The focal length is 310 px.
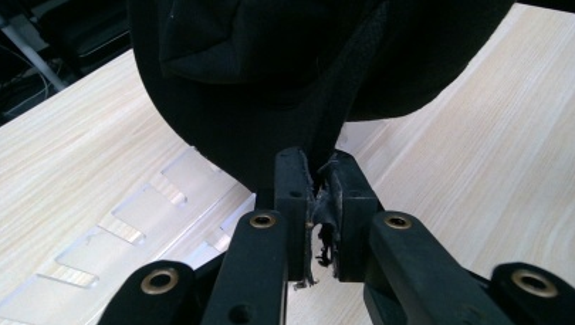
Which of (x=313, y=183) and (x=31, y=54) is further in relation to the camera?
(x=31, y=54)

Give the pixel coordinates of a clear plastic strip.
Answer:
(138, 216)

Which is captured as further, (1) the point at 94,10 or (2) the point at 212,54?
(1) the point at 94,10

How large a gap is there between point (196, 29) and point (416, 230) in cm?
12.8

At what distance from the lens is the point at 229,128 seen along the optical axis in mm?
188

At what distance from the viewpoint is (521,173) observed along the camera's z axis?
0.797 feet

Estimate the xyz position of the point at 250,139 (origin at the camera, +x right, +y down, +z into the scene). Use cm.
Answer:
(-2.1, -1.3, 17.9)

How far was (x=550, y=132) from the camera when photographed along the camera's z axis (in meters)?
0.262

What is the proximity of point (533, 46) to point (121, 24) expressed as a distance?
3.752 feet

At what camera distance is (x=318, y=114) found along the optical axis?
0.305 feet

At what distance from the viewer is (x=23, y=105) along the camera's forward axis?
1.521 meters

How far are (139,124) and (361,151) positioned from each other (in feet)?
0.806

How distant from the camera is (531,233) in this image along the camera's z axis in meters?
0.215

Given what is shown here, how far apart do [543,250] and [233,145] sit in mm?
218

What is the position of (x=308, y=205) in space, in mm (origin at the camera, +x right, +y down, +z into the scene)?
(6, 11, 81)

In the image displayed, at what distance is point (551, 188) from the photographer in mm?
233

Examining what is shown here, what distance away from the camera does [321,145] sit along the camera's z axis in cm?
9.8

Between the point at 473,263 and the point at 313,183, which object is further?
the point at 473,263
